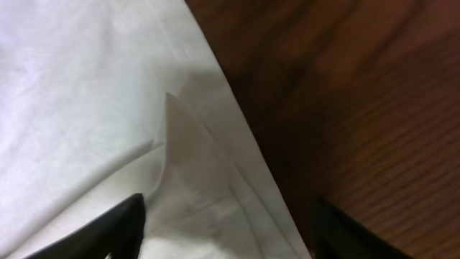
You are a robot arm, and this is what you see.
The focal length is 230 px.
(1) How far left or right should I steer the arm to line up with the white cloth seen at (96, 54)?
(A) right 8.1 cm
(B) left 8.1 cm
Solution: (B) left 8.1 cm
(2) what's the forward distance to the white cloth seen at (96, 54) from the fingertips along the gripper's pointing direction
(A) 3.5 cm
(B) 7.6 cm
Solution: (B) 7.6 cm
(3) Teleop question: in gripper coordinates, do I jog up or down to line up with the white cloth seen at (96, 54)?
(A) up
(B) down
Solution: (A) up
